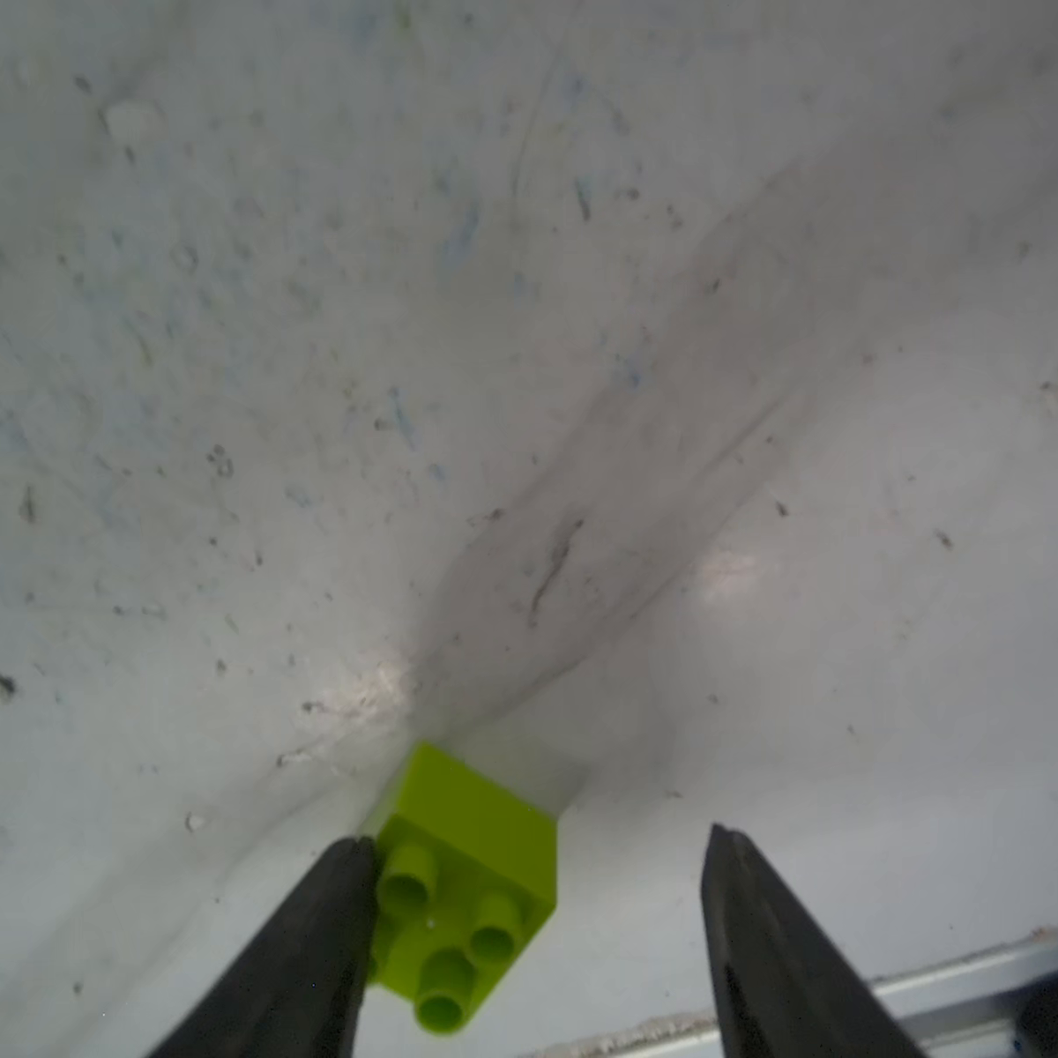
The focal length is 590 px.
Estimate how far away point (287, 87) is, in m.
0.085
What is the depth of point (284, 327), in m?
0.093
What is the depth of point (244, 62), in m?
0.084
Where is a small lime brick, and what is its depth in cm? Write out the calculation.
Position in the image: (466, 846)
Opposite edges: (377, 853), (524, 946)
Span in the image = sqrt((524 - 377)^2 + (946 - 853)^2) = 174 px
Real span ≈ 2.6 cm
Distance = focal length * real span / span in the image = 590 * 2.6 / 174 = 8.8 cm
